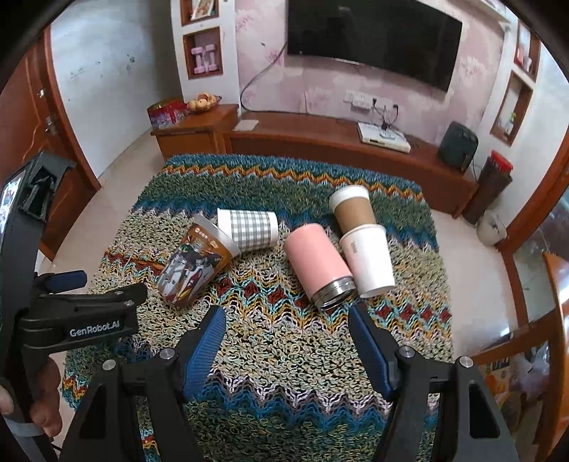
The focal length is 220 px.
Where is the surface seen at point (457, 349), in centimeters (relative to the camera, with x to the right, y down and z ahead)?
(92.2, 53.7, 83.3)

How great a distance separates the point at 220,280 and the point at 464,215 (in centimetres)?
181.3

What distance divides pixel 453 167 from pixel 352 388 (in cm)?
157.1

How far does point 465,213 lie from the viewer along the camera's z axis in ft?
4.192

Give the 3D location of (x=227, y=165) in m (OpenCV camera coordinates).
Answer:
(-0.142, -0.203, 0.477)

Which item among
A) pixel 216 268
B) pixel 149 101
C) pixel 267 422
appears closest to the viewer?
pixel 267 422

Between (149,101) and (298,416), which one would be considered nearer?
(298,416)

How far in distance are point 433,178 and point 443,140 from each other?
1.137 feet

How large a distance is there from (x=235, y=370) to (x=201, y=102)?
1452mm

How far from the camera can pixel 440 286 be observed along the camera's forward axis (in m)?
0.307

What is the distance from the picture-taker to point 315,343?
10.49 inches

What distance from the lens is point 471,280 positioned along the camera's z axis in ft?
3.461

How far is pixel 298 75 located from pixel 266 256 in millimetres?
1413

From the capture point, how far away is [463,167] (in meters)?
1.052

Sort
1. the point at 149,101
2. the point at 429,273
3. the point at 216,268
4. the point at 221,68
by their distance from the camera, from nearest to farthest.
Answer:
1. the point at 216,268
2. the point at 429,273
3. the point at 221,68
4. the point at 149,101

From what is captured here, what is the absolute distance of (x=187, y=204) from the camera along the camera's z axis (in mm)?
406

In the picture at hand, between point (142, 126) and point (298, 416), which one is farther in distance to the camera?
point (142, 126)

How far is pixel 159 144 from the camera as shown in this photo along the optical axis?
114.5 centimetres

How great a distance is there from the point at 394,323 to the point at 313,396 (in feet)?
0.500

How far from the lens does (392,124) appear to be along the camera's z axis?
126.2cm

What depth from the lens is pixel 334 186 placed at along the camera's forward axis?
436 millimetres

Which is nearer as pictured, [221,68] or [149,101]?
[221,68]

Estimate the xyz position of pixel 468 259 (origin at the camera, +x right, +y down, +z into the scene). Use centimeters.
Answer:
(125.2, 6.2, 113.9)
